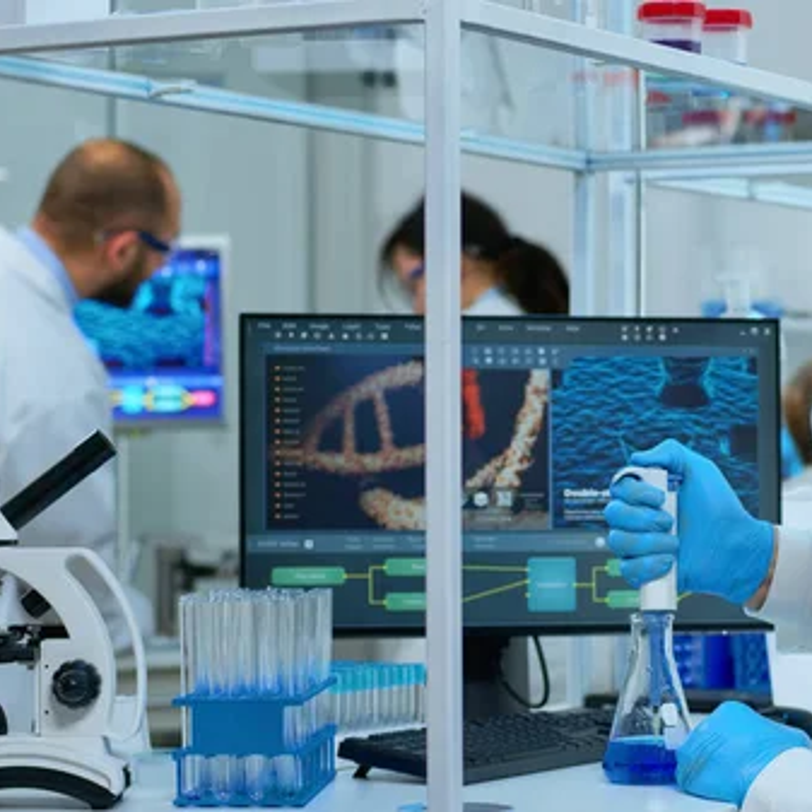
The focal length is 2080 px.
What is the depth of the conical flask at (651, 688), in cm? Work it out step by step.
Edges: (673, 611), (638, 785)
Physical span ≈ 17.2 cm
Span in pixels = √((673 − 638)² + (785 − 611)²) = 177 px
Depth = focal length × physical span ÷ span in pixels = 2080 × 17.2 ÷ 177 = 202.1 cm
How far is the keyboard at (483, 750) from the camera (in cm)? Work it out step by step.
Edges: (338, 757), (611, 717)
Physical span ≈ 27.4 cm
Span in pixels = √((611 − 338)² + (757 − 717)²) = 276 px
Depth = focal length × physical span ÷ span in pixels = 2080 × 27.4 ÷ 276 = 206.5 cm
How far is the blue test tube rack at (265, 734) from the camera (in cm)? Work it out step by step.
Edges: (174, 754), (335, 754)
Physical span ≈ 14.3 cm
Span in pixels = 335 − 174 = 161 px
Depth = focal length × physical span ÷ span in pixels = 2080 × 14.3 ÷ 161 = 184.7 cm
